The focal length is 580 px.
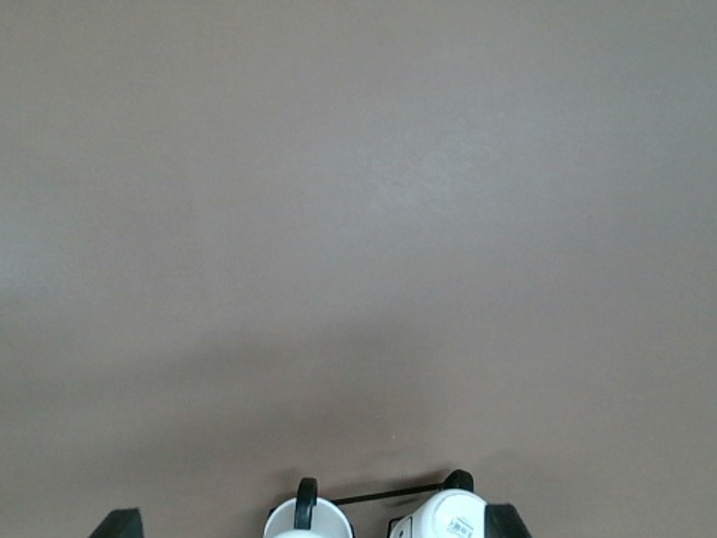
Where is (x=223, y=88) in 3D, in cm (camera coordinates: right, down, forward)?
(-14.6, -19.4, 63.5)

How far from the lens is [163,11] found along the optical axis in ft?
2.066

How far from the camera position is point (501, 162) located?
25.21 inches

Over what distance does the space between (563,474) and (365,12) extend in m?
0.563

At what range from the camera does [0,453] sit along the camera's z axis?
655mm

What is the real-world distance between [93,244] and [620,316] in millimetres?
597

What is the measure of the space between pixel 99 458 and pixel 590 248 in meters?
0.611

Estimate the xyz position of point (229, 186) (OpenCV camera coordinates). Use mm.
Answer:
(-142, -90, 640)

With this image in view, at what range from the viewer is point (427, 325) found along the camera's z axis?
2.132 ft

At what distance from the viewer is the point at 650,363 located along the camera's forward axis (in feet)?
2.142

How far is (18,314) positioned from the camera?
2.121ft

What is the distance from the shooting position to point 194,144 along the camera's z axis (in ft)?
2.091

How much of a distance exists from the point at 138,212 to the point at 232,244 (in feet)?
0.359

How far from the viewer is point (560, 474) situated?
0.659 metres

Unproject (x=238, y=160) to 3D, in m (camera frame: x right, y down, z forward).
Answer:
(-0.131, -0.118, 0.639)

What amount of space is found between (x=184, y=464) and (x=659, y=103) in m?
0.667

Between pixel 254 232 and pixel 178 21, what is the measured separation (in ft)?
0.779

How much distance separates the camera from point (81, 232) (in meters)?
0.642
